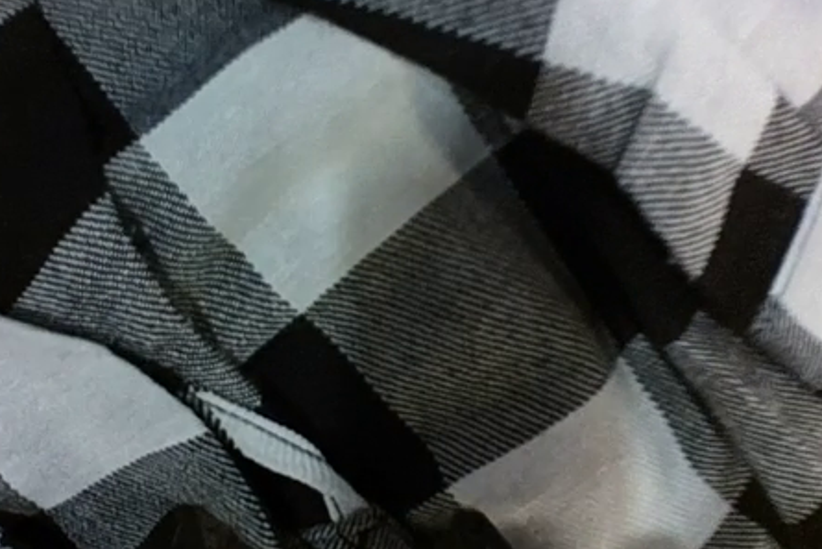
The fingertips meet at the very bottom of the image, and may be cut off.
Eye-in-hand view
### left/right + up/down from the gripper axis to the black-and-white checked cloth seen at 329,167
Move the gripper 0.001m to the right and 0.056m up.

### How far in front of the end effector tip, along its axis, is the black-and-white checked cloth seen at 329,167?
Roughly 0.022m ahead of the tips.

